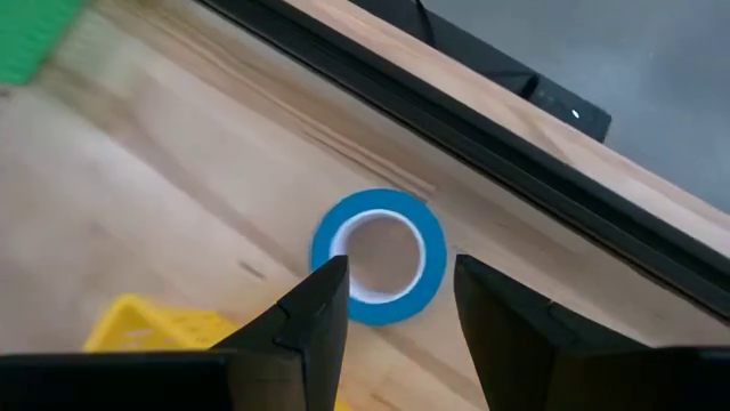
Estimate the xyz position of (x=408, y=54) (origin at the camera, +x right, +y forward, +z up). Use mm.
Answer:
(20, 194, 80)

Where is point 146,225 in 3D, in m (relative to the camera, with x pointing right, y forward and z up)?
(-0.125, 0.205, -0.011)

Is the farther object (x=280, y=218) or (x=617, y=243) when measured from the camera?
(x=280, y=218)

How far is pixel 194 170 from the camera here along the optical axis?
205 mm

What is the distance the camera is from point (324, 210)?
7.60 inches

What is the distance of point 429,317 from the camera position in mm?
180

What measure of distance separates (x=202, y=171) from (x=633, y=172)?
218mm

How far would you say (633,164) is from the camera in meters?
0.172

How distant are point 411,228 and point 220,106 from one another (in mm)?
126

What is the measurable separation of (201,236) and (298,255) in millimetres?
56

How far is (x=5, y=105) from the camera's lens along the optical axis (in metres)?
0.226

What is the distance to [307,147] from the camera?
0.198 meters

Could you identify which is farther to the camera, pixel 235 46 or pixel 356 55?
pixel 235 46

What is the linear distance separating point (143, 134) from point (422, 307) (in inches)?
7.22

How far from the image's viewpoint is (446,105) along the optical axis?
171mm

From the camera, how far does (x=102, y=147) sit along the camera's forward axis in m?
0.214

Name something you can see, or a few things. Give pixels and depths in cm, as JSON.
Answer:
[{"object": "blue tape roll", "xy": [380, 256], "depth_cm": 18.7}]

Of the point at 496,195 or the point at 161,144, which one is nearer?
the point at 496,195
